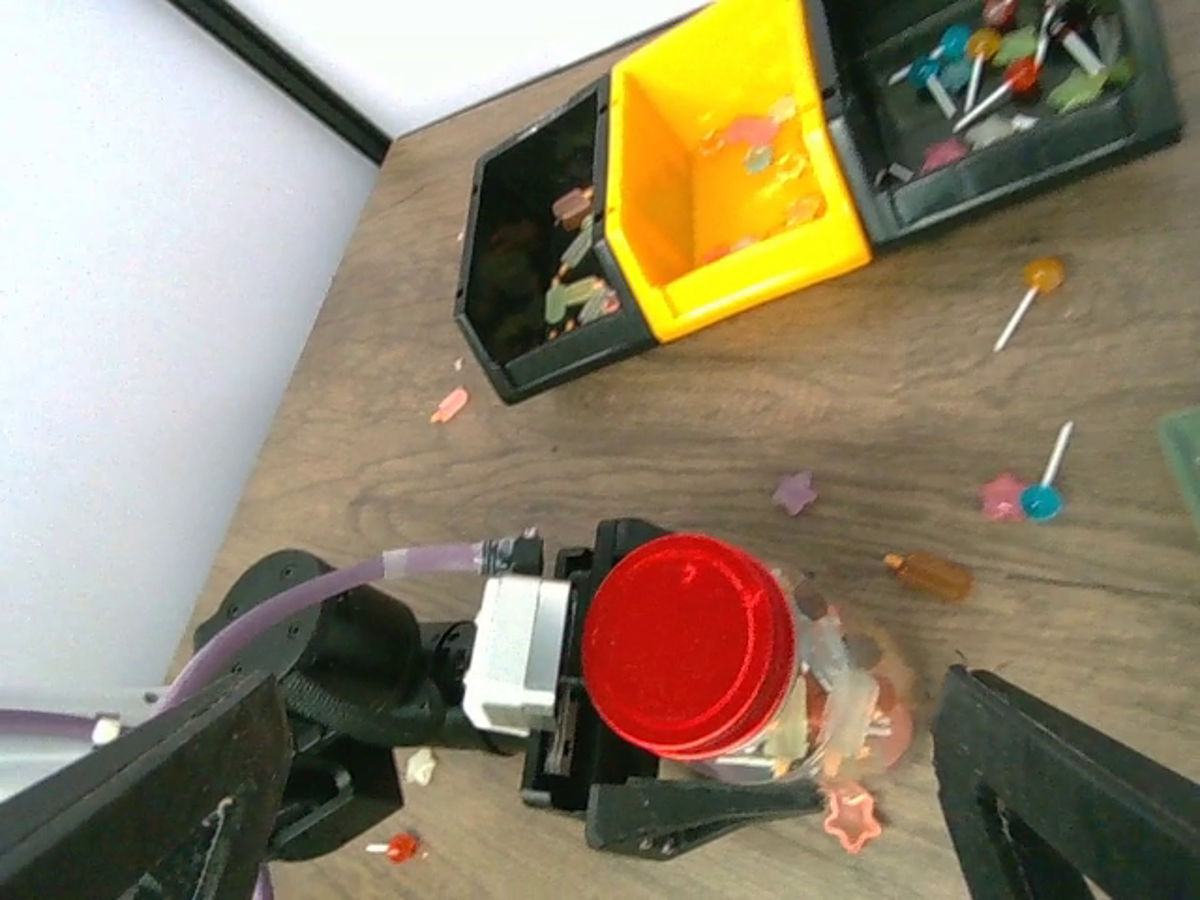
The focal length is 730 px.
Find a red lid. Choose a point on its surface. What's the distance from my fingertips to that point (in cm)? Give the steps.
Where the fingertips would meet: pixel (608, 714), depth ≈ 9.5 cm
Red lid: pixel (689, 629), depth ≈ 21.2 cm
Forward = object depth - fingertip depth = 21.2 - 9.5 = 11.7 cm
Right of the fingertips ≈ 2.5 cm
Down from the fingertips ≈ 1.7 cm
Distance = √(forward² + right² + down²) = √(11.7² + 2.5² + 1.7²) = 12.1 cm
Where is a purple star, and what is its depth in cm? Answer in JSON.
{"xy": [794, 495], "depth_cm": 35.5}
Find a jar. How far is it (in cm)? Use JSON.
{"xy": [722, 666], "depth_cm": 20.1}
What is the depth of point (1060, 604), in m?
0.271
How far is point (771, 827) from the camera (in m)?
0.305
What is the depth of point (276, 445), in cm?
73.1
